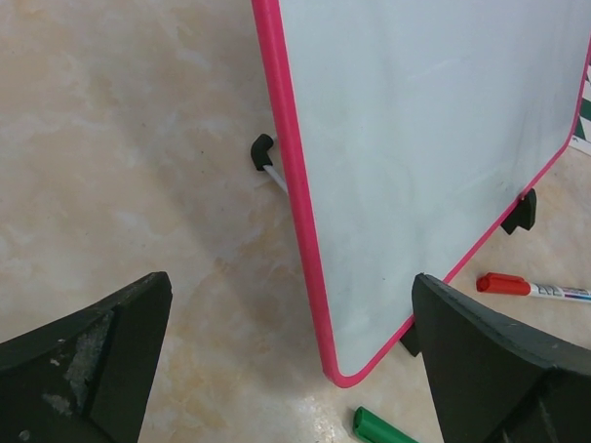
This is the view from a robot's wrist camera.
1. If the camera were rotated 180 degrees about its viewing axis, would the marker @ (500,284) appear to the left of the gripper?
yes
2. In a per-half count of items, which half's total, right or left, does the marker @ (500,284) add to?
right
